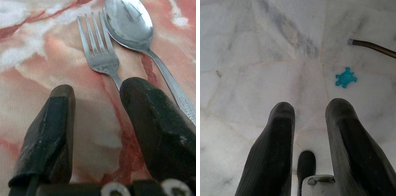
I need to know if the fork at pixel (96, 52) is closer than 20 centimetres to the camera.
yes
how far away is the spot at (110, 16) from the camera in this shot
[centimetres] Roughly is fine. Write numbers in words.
thirteen centimetres
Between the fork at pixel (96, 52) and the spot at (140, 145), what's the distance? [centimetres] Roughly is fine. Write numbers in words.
eight centimetres
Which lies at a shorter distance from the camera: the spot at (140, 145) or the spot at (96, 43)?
the spot at (140, 145)
